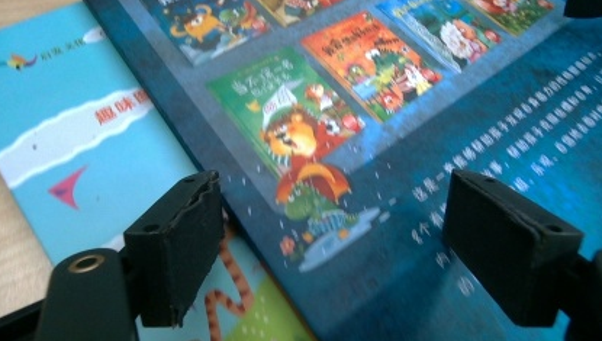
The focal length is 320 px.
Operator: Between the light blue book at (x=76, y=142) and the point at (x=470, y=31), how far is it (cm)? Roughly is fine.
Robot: 17 centimetres
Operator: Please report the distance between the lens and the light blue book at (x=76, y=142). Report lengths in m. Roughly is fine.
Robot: 0.12 metres
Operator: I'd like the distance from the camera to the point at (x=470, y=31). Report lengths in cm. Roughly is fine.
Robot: 14 centimetres
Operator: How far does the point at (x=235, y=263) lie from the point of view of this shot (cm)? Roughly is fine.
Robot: 10 centimetres
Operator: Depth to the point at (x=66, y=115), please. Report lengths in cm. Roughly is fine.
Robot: 12 centimetres
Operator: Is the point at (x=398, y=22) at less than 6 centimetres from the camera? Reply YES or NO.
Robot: NO
